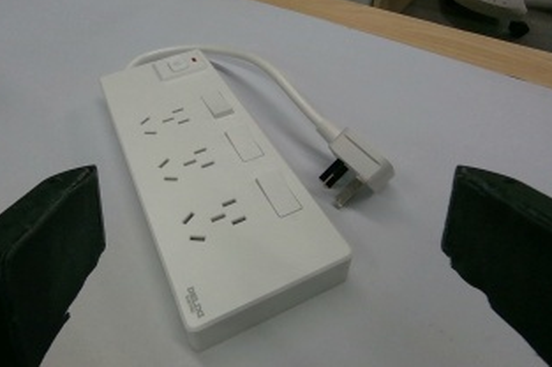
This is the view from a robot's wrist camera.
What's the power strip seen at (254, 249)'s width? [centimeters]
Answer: I'd put it at 8.2 cm.
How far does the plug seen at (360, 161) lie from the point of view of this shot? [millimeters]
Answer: Looks like 213 mm.
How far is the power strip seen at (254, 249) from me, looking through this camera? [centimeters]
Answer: About 18.6 cm from the camera.
